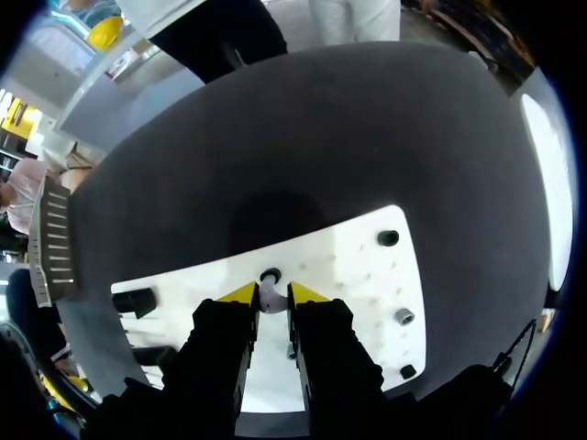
<question>From the camera, how far is the dark socket at [271, 273]?</question>
<answer>Roughly 4.8 in</answer>
<question>2.7 in — is the spot at pixel [274, 236] closer than that to the camera?</question>
<answer>No</answer>
<question>How far into the scene is the pale earbud at [267, 295], counting from the camera?</question>
<answer>Roughly 3.8 in</answer>
